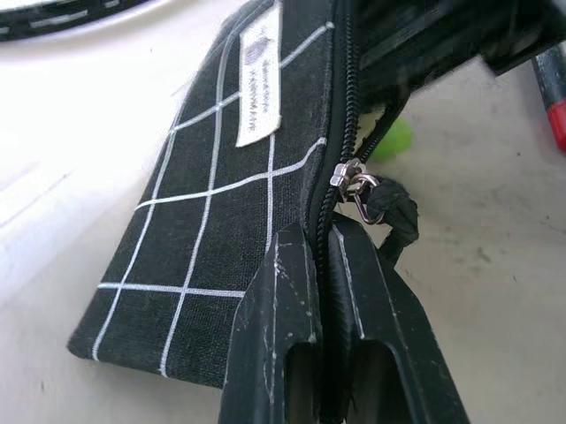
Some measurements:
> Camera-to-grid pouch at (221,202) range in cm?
roughly 13.2 centimetres
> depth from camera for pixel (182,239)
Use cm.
roughly 13.8 centimetres
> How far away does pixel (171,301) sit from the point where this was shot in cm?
roughly 12.5 centimetres
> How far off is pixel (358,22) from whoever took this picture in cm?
roughly 10.7 centimetres
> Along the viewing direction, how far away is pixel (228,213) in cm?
roughly 12.6 centimetres
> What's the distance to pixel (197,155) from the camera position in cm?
roughly 15.8 centimetres
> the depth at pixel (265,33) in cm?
roughly 14.7 centimetres
